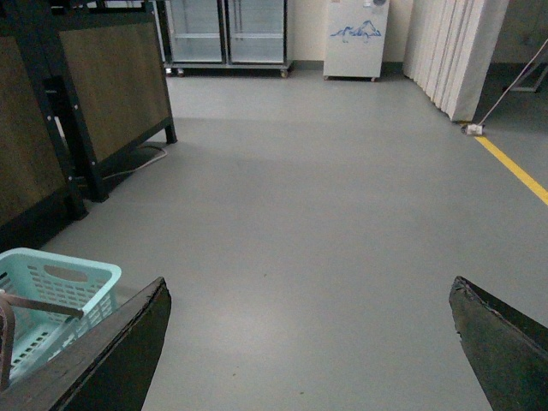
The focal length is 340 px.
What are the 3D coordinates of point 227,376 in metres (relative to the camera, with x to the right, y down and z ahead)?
(-0.097, 0.342, 0.696)

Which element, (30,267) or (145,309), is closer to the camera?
(145,309)

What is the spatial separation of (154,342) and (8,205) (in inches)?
43.44

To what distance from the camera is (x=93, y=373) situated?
0.067 m

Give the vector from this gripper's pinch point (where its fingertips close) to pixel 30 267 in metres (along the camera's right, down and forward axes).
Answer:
(-0.550, 0.106, 0.649)

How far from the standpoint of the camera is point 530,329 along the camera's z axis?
75mm

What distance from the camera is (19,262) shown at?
2.427 ft

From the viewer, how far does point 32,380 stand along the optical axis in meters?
0.064

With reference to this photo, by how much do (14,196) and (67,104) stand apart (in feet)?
1.126

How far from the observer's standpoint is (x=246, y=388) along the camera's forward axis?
67.1 cm

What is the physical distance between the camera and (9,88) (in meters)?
0.908

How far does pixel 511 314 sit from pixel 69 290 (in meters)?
0.868

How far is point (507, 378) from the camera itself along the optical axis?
3.06 inches

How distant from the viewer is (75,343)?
7.1 centimetres

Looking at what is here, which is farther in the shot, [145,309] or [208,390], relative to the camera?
[208,390]

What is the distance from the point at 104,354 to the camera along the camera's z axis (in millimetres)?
70

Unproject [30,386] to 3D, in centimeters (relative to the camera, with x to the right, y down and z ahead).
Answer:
(-4.5, 3.3, 6.2)

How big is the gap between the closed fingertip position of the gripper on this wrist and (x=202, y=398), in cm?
66.9

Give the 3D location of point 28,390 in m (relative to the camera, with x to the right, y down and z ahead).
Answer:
(-0.045, 0.033, 0.061)

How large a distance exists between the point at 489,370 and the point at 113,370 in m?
0.088

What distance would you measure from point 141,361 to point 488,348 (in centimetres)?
8.5

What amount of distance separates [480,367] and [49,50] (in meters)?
1.276
